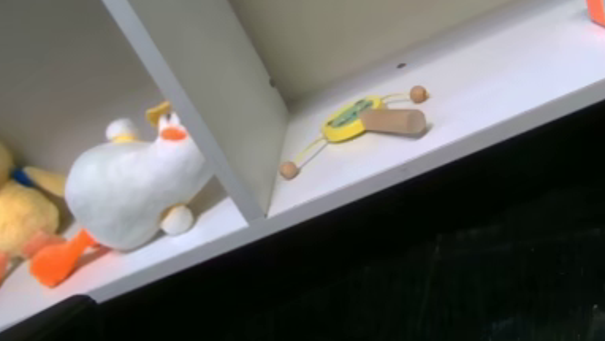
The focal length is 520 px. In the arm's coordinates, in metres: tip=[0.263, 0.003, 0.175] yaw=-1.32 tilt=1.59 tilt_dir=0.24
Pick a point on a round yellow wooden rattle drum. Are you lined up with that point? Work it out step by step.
Round yellow wooden rattle drum: at (365, 114)
Going straight down, the gripper lands: below the image
Gap right in the image ~ -0.028 m
Gap up in the image ~ 0.264 m
Image right, in the arm's axes = (cos(yaw), sin(yaw)) = (cos(-1.32), sin(-1.32)) = (0.248, -0.969)
Image up, in the arm's axes = (-sin(yaw), cos(yaw)) = (0.969, 0.248)
Move = gap right * image right + gap up * image up = -0.028 * (0.248, -0.969) + 0.264 * (0.969, 0.248) = (0.249, 0.093) m
New position = tip + move = (0.263, 0.003) + (0.249, 0.093) = (0.512, 0.096) m
Distance to move = sqrt(0.249**2 + 0.093**2) = 0.266 m
Lined up (within 0.02 m)? 0.266 >= 0.02, so no
